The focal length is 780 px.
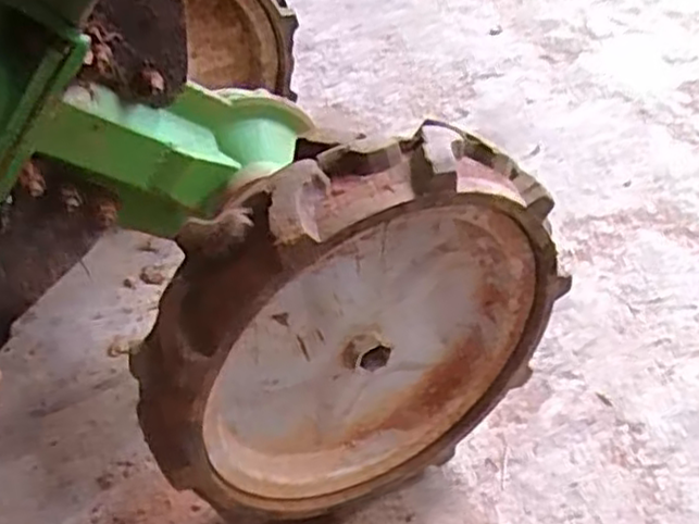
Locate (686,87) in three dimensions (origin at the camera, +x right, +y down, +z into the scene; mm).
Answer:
(433, -223, 1044)

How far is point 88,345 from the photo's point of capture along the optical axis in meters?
0.780

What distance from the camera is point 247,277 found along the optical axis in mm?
437

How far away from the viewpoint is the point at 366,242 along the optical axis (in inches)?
20.01

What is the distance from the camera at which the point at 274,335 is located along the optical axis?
512mm

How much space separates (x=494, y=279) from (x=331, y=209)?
19.7 centimetres

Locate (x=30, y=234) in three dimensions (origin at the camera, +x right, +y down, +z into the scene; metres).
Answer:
(-0.249, -0.021, 0.602)

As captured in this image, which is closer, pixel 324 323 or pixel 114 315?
pixel 324 323

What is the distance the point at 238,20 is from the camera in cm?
85.0

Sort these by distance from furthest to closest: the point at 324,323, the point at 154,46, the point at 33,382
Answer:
the point at 33,382
the point at 154,46
the point at 324,323

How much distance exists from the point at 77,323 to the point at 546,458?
48.0cm

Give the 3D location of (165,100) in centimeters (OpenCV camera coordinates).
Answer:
(-14.5, -12.7, 62.0)

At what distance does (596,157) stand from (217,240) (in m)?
0.619

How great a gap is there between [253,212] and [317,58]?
2.359 ft

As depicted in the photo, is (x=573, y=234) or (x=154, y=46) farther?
(x=573, y=234)

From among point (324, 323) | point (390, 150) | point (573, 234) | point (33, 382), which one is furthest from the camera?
point (573, 234)

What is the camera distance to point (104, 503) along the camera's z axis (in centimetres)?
65.0

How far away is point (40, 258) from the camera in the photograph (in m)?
0.617

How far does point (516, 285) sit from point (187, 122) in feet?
0.965

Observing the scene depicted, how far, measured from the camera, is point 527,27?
1.170 m

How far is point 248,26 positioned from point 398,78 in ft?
0.970

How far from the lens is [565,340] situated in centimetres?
75.2

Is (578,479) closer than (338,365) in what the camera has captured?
No
